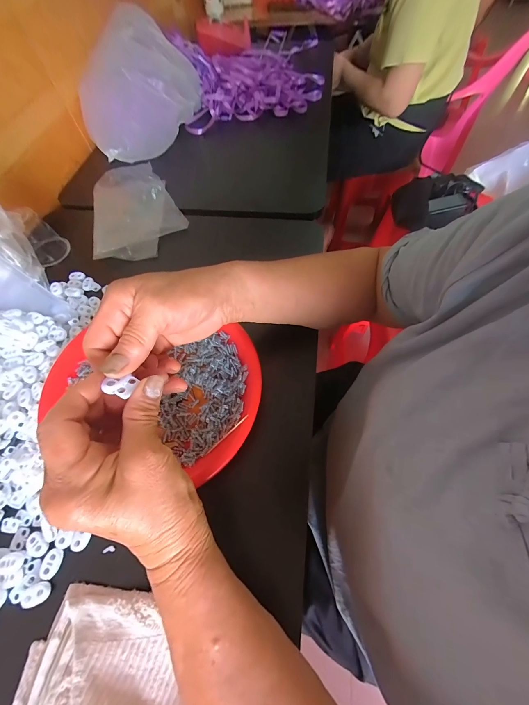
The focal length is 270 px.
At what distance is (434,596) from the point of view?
174 millimetres

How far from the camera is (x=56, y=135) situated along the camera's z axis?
1.709 ft

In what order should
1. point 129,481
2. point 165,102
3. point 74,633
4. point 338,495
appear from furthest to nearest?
1. point 165,102
2. point 338,495
3. point 74,633
4. point 129,481

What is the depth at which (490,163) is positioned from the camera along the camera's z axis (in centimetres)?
100.7

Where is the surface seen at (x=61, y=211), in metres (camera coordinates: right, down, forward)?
(-0.374, -0.260, 0.505)

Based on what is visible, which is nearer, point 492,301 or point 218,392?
point 492,301

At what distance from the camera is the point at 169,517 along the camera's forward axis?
0.17 m

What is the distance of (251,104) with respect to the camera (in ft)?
1.97

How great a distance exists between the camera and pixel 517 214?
0.18m

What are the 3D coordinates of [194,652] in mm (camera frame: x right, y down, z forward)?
(-41, 175, 160)

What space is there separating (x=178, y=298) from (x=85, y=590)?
10.20 inches

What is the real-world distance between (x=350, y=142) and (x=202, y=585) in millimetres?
1121

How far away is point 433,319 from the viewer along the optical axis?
236 mm

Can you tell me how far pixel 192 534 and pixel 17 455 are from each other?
0.24 meters

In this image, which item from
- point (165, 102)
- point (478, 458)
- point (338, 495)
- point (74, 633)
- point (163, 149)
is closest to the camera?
point (478, 458)

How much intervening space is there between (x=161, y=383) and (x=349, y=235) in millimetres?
1412

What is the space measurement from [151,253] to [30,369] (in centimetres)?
22.5

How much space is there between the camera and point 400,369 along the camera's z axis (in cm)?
26.3

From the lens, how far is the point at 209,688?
154 mm

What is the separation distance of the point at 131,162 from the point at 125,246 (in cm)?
22.3

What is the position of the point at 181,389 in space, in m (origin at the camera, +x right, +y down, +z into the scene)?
(-0.074, 0.033, 0.243)

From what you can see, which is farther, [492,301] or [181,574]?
[492,301]

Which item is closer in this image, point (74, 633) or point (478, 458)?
point (478, 458)
